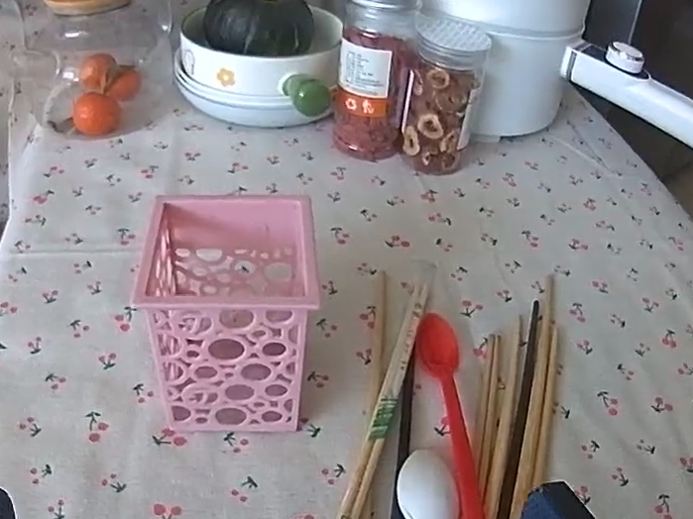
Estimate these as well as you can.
Compared with the squash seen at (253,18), the white spoon seen at (429,505) sits to the right in the photo.
Measured against the white spoon seen at (429,505), the pink perforated holder seen at (248,345) falls to the left in the image.
the location of the red spoon seen at (435,336) relative to the white spoon seen at (429,505), in camera left/right, up/down, forward/back: 0.02 metres right, 0.08 metres up and 0.09 metres forward
toward the pink perforated holder seen at (248,345), the camera-relative depth direction for the squash: closer
